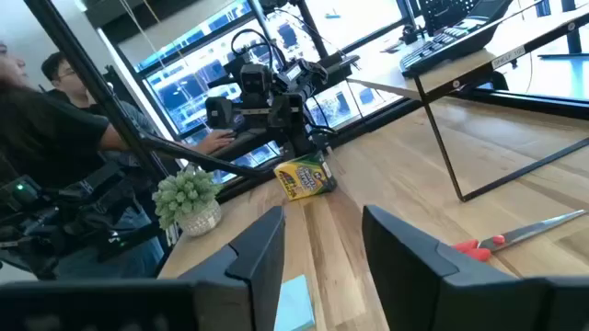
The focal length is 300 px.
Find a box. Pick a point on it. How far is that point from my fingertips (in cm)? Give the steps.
Where the fingertips would meet: pixel (330, 217), depth ≈ 10.9 cm
Box: pixel (304, 174), depth ≈ 55.9 cm
Forward = object depth - fingertip depth = 55.9 - 10.9 = 45.0 cm
Right of the fingertips ≈ -0.5 cm
Down from the fingertips ≈ -0.5 cm
Straight-line distance = √(forward² + right² + down²) = √(45.0² + (-0.5)² + (-0.5)²) = 45.0 cm
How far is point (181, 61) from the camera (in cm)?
341.1
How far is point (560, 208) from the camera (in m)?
0.29
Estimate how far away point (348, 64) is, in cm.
108.4
